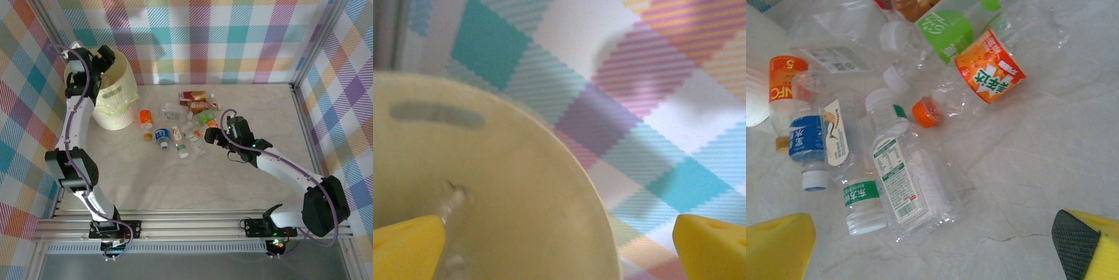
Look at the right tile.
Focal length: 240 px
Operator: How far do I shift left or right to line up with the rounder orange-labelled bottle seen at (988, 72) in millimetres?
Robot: 47 mm right
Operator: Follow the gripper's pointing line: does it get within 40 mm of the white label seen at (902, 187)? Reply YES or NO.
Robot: NO
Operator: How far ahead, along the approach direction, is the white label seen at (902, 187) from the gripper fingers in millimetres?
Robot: About 98 mm
